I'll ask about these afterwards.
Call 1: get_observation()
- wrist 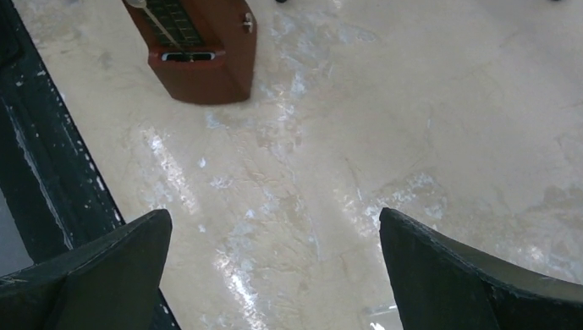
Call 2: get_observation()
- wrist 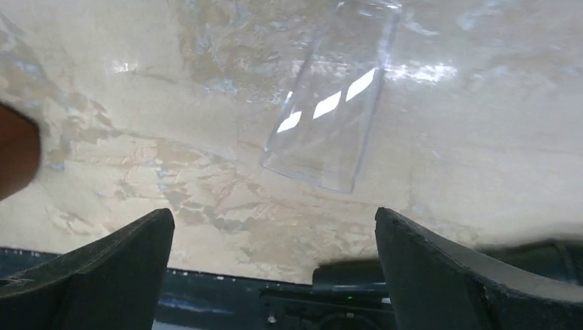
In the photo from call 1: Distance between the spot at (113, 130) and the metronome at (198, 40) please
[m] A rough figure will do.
0.17

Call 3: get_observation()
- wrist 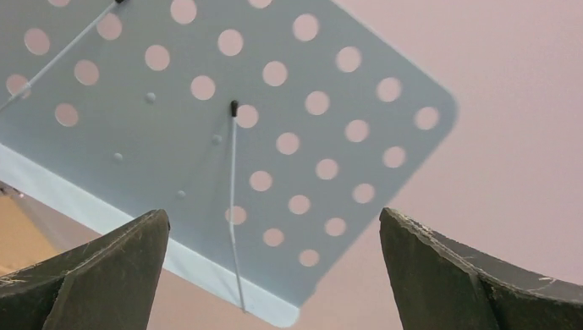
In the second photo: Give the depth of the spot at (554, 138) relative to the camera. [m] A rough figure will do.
0.25

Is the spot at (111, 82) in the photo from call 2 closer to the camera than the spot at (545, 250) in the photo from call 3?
Yes.

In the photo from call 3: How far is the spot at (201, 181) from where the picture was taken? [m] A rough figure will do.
0.33

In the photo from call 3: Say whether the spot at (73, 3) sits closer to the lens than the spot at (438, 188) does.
Yes.

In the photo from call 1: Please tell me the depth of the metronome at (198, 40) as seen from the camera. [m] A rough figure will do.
0.33

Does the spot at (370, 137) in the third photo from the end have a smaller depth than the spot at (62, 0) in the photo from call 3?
No.

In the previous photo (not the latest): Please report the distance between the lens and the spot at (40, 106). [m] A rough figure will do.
0.31

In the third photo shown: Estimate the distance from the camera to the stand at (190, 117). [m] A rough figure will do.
0.31

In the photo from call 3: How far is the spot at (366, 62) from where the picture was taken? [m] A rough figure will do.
0.31

